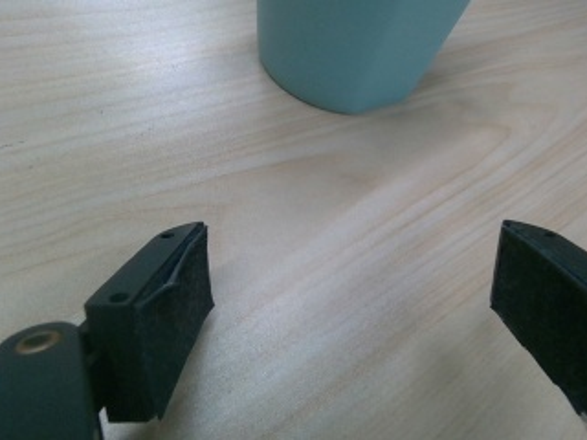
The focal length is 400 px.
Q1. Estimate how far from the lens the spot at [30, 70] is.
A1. 0.144 m

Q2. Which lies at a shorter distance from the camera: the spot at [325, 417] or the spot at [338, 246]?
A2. The spot at [325, 417]

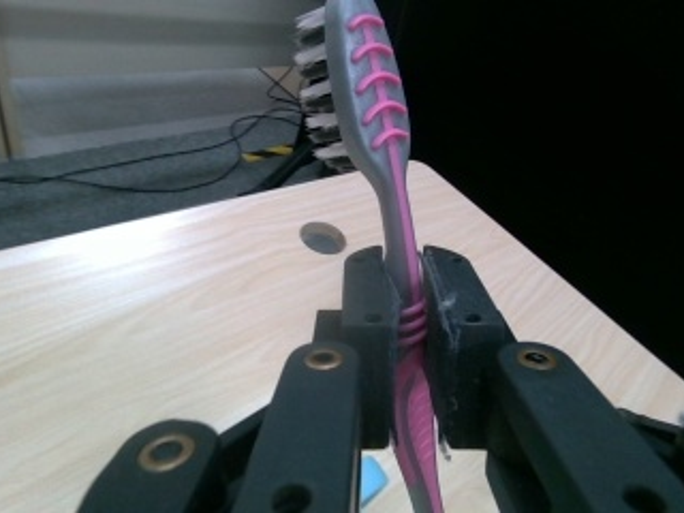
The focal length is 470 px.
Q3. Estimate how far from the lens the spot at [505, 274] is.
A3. 0.536 m

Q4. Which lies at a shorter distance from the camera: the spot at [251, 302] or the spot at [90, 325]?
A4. The spot at [90, 325]

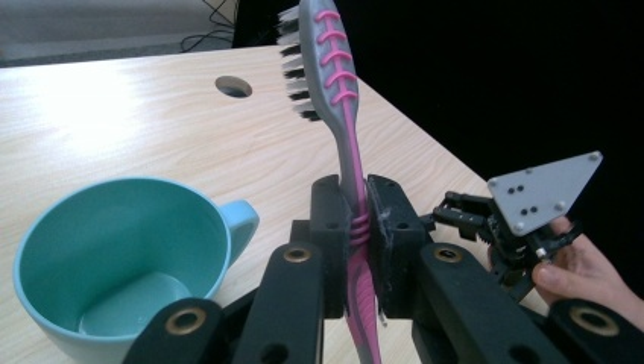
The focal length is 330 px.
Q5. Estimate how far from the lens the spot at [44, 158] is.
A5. 0.274 m

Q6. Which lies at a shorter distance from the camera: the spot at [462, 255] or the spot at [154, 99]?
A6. The spot at [462, 255]

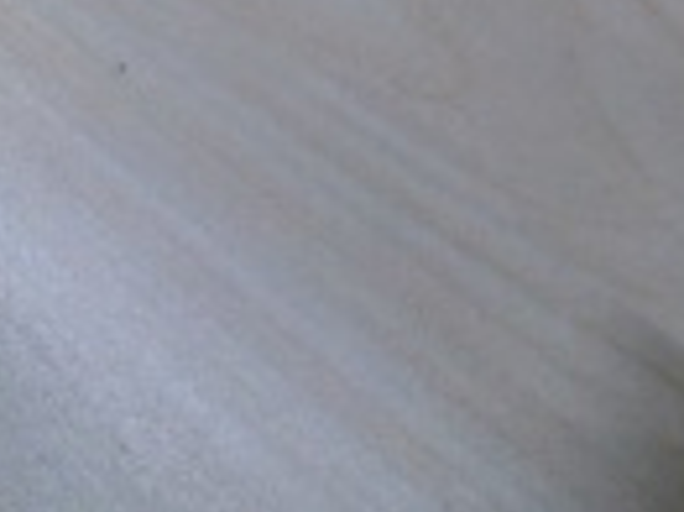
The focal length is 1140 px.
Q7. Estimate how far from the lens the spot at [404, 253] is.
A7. 0.114 m

